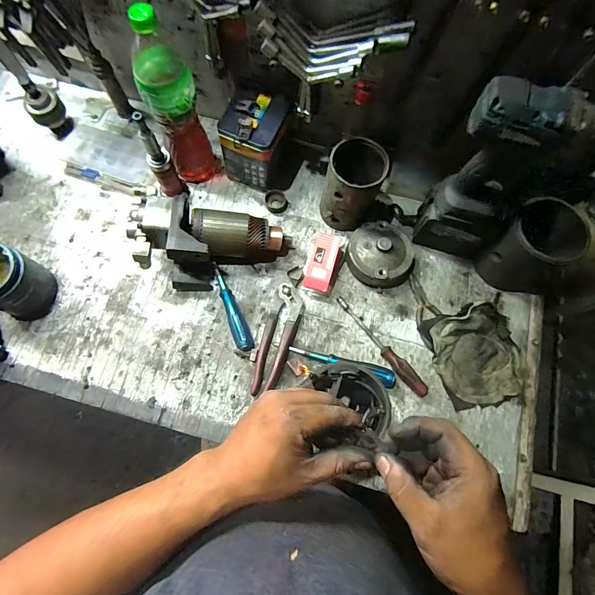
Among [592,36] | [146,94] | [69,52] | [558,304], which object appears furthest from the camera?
[558,304]

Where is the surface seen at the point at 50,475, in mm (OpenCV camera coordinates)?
(-980, 704, 1325)

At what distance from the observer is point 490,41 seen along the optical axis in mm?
441

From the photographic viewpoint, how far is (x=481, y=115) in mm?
406

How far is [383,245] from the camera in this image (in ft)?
1.92

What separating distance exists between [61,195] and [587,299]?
5.664ft

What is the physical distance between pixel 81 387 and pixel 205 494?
36.1 cm

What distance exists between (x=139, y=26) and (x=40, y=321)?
464mm

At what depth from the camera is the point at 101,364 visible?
1.831 feet

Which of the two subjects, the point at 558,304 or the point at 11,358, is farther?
the point at 558,304

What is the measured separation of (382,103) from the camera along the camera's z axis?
58.5 centimetres

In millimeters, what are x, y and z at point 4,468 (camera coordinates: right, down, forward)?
(-1111, 651, 1262)

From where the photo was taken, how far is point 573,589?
0.92 metres

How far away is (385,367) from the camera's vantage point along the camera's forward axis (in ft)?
1.89

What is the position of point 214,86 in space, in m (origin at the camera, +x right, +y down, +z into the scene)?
(-0.152, -0.381, 0.642)

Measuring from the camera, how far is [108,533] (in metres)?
0.29

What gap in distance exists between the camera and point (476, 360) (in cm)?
57.9

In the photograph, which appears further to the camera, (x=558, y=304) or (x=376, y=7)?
(x=558, y=304)

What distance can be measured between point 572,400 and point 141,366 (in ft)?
5.15

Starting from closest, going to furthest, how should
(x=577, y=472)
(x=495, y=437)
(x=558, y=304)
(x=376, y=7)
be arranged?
1. (x=376, y=7)
2. (x=495, y=437)
3. (x=577, y=472)
4. (x=558, y=304)

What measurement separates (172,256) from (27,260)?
0.25 m

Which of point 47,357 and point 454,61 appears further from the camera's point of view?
point 47,357

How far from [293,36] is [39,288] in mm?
526
